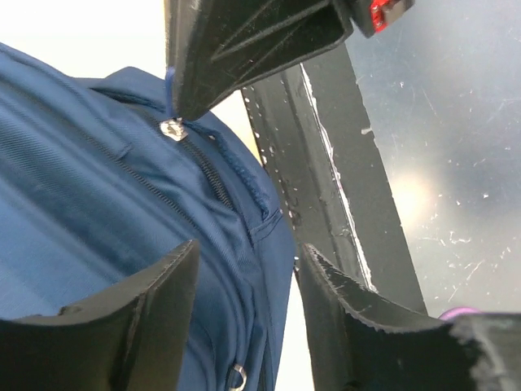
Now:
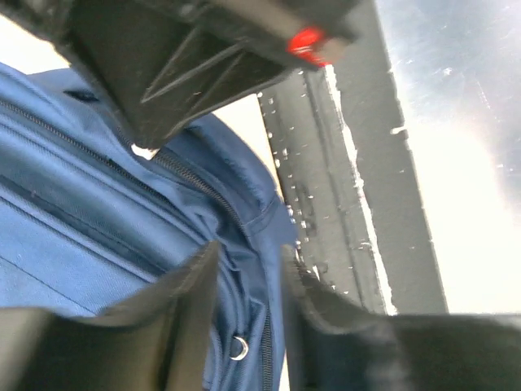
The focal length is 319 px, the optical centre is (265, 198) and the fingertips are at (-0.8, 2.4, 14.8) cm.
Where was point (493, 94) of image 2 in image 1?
[437, 103]
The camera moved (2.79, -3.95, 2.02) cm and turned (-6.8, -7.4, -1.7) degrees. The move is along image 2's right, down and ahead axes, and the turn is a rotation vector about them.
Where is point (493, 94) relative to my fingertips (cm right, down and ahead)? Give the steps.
Match in image 1: (437, 103)
Lens distortion: small
With the camera's turn undone = (437, 103) rotated by (6.8, 7.4, 1.7) degrees = (508, 56)
Parallax in y = 56 − 94 = -38 px
Pixels from centre = 56 − 198 = -142 px
Depth = (focal length × move down − pixels from centre × move ahead) / parallax = (319 × (-3.95) − (-142) × 2.02) / (-38) = (-1260.05 − (-286.84)) / (-38) = -973.21 / (-38) = 25.6 cm
Right of the camera ≈ 18.6 cm
Down from the camera ≈ -8.5 cm
From the fingertips = (right, down, depth) − fingertips = (18.6, -8.5, 25.6) − (-0.8, 2.4, 14.8) = (19.4, -10.9, 10.8) cm
Is that point where the fingertips would close? no
